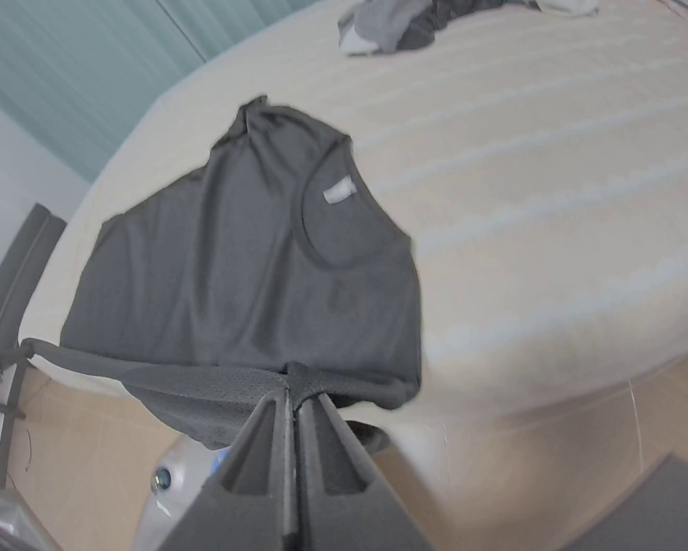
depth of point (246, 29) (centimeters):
107.7
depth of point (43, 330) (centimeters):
40.0
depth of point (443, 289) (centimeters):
19.6
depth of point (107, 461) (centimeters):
66.6
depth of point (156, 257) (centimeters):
33.3
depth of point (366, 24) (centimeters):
33.8
